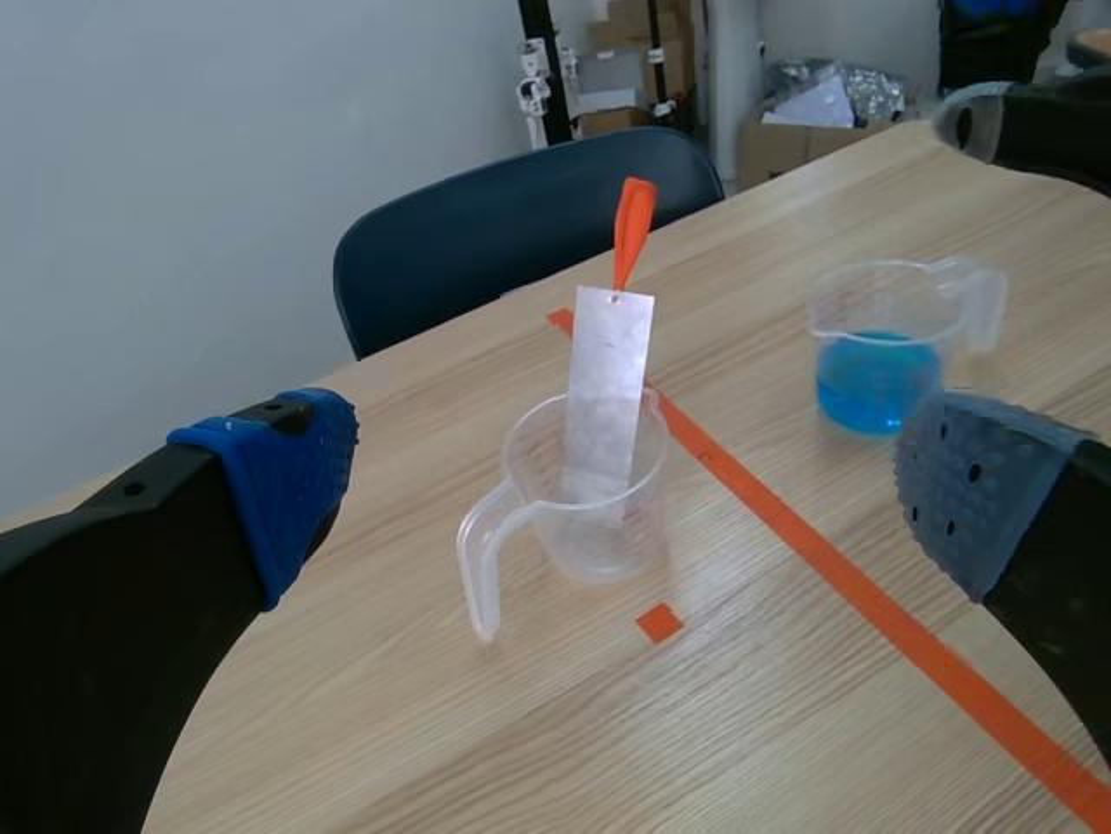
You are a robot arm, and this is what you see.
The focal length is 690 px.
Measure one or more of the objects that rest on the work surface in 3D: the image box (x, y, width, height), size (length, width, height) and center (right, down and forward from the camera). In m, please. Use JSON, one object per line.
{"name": "clear plastic measuring cup", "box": [457, 391, 213, 250], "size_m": [0.130, 0.094, 0.087], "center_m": [0.014, 0.064, 0.386]}

